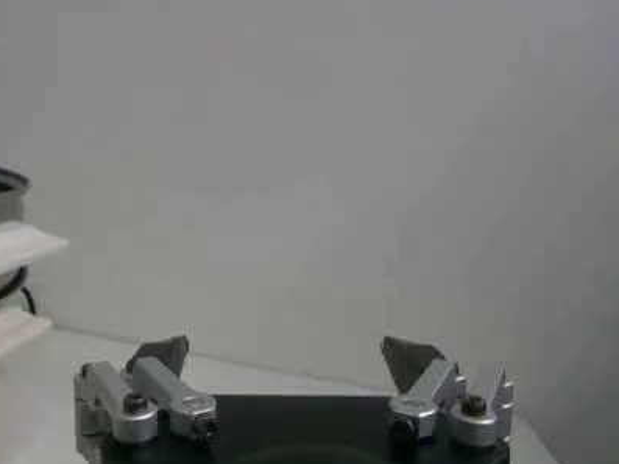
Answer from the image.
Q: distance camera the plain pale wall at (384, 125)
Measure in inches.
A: I'd say 22 in.
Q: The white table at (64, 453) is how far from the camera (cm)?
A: It's roughly 39 cm from the lens.
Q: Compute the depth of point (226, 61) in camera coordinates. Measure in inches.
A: 22 in or so.
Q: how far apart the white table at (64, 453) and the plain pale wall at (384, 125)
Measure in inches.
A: I get 17 in.
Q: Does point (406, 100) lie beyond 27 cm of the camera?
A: Yes.
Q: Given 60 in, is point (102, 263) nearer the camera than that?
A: Yes.
